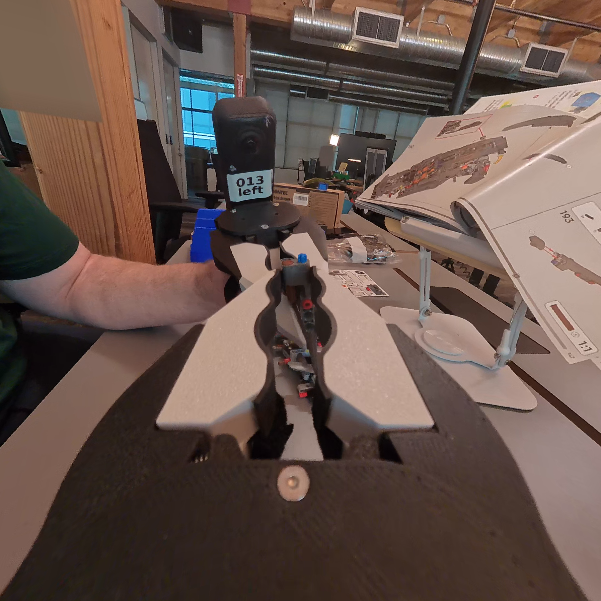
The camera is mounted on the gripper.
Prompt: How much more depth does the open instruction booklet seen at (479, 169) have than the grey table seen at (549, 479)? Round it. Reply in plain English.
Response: The gap is 10 cm.

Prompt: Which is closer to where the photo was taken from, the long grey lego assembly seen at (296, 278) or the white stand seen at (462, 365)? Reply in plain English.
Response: That would be the long grey lego assembly.

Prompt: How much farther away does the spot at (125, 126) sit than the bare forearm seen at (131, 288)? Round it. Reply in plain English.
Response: Around 33 cm, I think.

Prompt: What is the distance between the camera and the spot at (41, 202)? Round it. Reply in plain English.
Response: 31 cm or so.

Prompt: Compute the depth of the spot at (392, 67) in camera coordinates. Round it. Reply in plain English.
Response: Depth: 489 cm.

